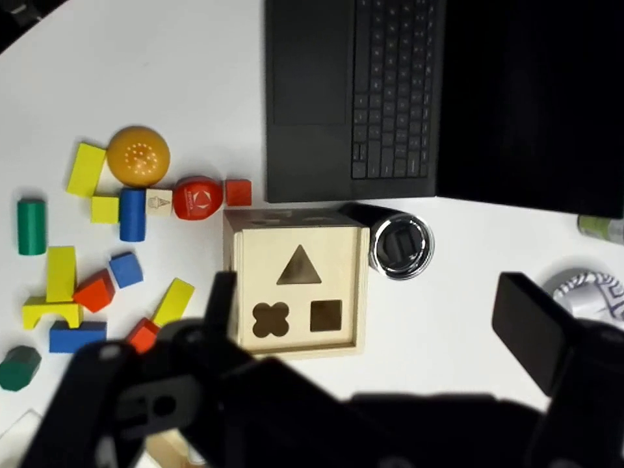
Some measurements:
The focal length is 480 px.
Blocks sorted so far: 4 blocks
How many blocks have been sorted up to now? 4 blocks
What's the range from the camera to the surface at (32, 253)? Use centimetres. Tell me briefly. Roughly 51.9 cm from the viewpoint.
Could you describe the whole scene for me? A white table is seen from above, with a black laptop near the top and a light wooden shape-sorter box in the middle. Colourful toy blocks in yellow, blue, red and green are scattered on the left, along with a toy bun and a round red object. Dark gripper parts reach in along the bottom.
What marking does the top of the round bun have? It is dotted with small pale specks that look like sesame seeds.
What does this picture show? It shows a robot gripper's view of a white table holding toy blocks, a wooden shape-sorter box and a laptop.
